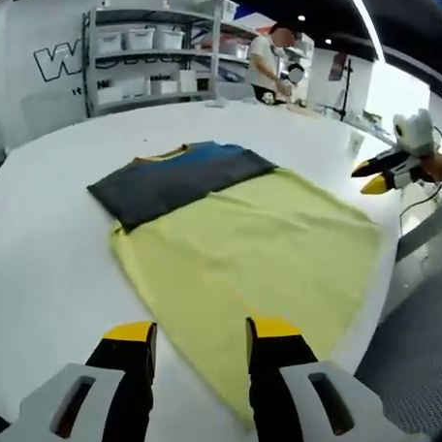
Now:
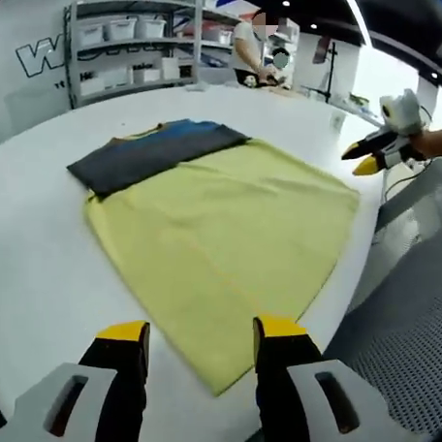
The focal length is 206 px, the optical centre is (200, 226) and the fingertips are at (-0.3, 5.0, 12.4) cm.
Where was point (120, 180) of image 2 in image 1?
[148, 211]
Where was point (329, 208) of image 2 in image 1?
[354, 246]
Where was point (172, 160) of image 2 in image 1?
[201, 189]
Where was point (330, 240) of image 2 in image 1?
[354, 281]
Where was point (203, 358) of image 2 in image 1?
[237, 397]
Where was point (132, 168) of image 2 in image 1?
[160, 196]
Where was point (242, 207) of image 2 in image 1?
[274, 247]
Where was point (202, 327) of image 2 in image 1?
[236, 368]
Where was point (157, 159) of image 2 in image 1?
[186, 187]
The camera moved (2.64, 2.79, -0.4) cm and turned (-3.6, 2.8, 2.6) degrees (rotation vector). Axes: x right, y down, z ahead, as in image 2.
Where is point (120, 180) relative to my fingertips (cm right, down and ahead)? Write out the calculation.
Match in image 1: (148, 211)
Lens distortion: too large to triangulate
Depth by eye: about 26.4 cm
Right of the camera: about -11.0 cm
Down from the camera: about -6.3 cm
From the fingertips = (right, down, depth) - fingertips = (-11.0, -6.3, 26.4) - (-0.3, 5.0, 12.4) = (-10.7, -11.3, 14.0) cm
Is that point where the fingertips would close? no
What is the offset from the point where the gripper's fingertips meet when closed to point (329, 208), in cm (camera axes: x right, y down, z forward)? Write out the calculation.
Match in image 1: (354, 246)
Lens distortion: too large to triangulate
Depth by eye: about 25.1 cm
Right of the camera: about 18.2 cm
Down from the camera: about -2.5 cm
From the fingertips = (right, down, depth) - fingertips = (18.2, -2.5, 25.1) - (-0.3, 5.0, 12.4) = (18.5, -7.5, 12.7) cm
Is that point where the fingertips would close? no
